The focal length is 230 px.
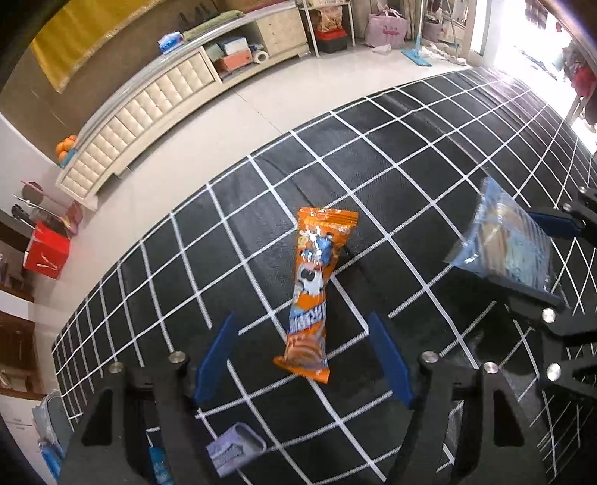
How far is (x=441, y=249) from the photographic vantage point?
146 mm

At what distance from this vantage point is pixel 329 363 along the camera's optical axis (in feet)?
0.45

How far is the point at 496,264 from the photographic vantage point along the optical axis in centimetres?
8.5

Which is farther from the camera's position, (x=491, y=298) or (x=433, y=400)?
(x=491, y=298)

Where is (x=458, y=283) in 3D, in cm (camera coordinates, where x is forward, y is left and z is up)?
(13.5, -11.3, -2.4)

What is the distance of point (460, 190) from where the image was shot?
0.16 metres

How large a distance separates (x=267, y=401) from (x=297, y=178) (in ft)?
0.59

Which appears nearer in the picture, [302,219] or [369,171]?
[302,219]

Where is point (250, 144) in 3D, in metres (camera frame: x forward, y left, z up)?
(0.839, 0.206, 0.424)

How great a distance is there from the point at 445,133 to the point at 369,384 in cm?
23.8

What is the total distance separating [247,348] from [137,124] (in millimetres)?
1324

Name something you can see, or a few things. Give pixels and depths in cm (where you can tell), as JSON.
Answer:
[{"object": "striped bag", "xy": [504, 246]}, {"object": "orange snack packet", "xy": [313, 284], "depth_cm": 12.5}, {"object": "black grid mat", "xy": [429, 157], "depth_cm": 17.3}, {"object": "purple packet", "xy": [235, 453]}]

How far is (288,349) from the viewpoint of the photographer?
0.13 m

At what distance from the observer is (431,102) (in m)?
0.20

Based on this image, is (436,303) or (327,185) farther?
(327,185)

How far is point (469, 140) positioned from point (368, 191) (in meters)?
0.14

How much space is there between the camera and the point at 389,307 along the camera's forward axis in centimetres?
14.2

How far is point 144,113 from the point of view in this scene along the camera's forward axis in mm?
834
